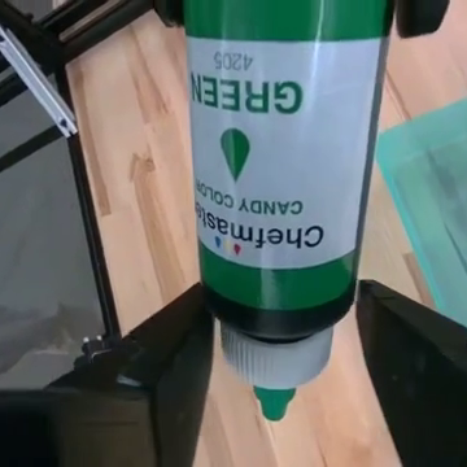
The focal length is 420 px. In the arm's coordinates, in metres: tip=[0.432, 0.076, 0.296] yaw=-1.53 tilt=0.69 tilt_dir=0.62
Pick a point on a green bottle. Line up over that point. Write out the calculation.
Green bottle: at (282, 155)
Spot straight below the gripper: (295, 302)
Error right in the image ≈ 0.015 m (measured in the arm's xy plane; from this camera angle, the point appears left of the landing spot)
Error up in the image ≈ 0.020 m
Image right, in the arm's axes = (cos(yaw), sin(yaw)) = (cos(-1.53), sin(-1.53)) = (0.041, -0.999)
Image up, in the arm's axes = (-sin(yaw), cos(yaw)) = (0.999, 0.041)
Move = error right * image right + error up * image up = 0.015 * (0.041, -0.999) + 0.020 * (0.999, 0.041) = (0.021, -0.014) m
Goal = tip + move = (0.432, 0.076) + (0.021, -0.014) = (0.453, 0.062) m
Length of the move = sqrt(0.021^2 + (-0.014)^2) = 0.025 m
Lined up before moving (within 0.02 m)? 0.025 >= 0.02, so no
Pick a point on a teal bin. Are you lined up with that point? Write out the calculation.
Teal bin: at (432, 164)
Spot straight below the gripper: (295, 302)
Error right in the image ≈ 0.032 m
Error up in the image ≈ 0.137 m
Image right, in the arm's axes = (cos(yaw), sin(yaw)) = (cos(-1.53), sin(-1.53)) = (0.041, -0.999)
Image up, in the arm's axes = (-sin(yaw), cos(yaw)) = (0.999, 0.041)
Move = error right * image right + error up * image up = 0.032 * (0.041, -0.999) + 0.137 * (0.999, 0.041) = (0.138, -0.026) m
Goal = tip + move = (0.432, 0.076) + (0.138, -0.026) = (0.570, 0.050) m
Length of the move = sqrt(0.138^2 + (-0.026)^2) = 0.140 m
Lined up (within 0.02 m)? 0.140 >= 0.02, so no
